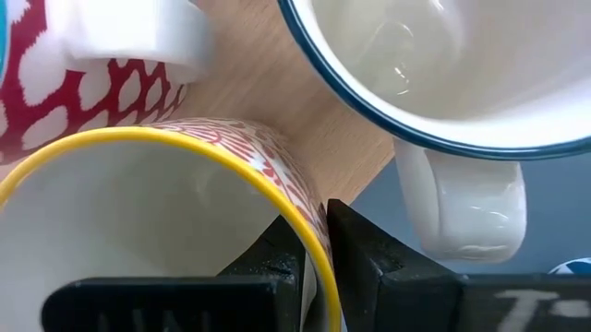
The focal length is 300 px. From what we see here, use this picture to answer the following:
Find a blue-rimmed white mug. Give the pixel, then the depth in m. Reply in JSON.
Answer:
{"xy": [443, 65], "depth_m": 0.153}

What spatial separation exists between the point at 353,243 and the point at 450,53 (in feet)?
0.41

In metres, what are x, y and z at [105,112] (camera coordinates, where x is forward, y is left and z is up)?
(0.106, 0.067, 0.019)

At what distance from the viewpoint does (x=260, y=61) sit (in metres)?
0.16

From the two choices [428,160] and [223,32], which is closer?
[428,160]

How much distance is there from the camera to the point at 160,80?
129 millimetres

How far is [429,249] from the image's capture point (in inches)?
2.88

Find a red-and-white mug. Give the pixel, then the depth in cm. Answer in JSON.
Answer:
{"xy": [55, 92], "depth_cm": 8.2}

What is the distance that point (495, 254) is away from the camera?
0.07 meters

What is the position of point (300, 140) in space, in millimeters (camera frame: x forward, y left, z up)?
(167, -3, 15)

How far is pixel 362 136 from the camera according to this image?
0.17 metres

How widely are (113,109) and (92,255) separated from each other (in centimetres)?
5.4

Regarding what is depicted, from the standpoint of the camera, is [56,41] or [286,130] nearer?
[56,41]

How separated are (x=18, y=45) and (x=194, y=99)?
9.9cm

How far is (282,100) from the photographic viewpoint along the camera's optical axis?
16.3cm

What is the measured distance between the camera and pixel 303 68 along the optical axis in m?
0.16

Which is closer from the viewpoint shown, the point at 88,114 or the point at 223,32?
the point at 88,114

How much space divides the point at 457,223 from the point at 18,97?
0.11 meters

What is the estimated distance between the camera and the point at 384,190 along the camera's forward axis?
0.694 ft
